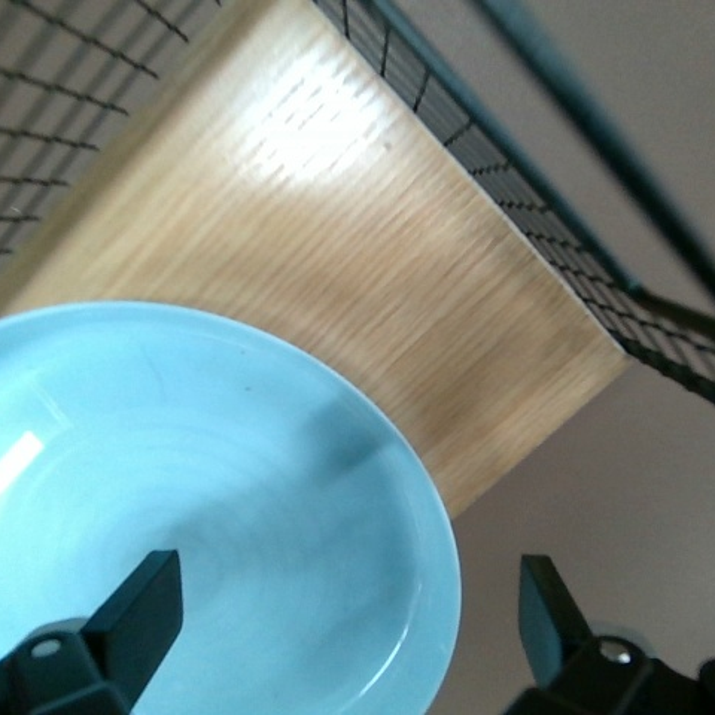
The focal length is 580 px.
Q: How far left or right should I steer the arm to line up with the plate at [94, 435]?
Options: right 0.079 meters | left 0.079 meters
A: left 0.079 meters
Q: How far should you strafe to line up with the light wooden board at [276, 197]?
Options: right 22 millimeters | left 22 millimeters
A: left 22 millimeters
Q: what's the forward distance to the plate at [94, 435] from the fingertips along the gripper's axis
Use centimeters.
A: 1.4 centimeters
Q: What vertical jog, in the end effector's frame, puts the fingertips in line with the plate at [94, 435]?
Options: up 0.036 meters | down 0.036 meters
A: up 0.036 meters
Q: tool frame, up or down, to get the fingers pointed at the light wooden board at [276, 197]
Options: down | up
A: up
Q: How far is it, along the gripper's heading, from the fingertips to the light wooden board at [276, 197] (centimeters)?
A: 1.0 centimeters
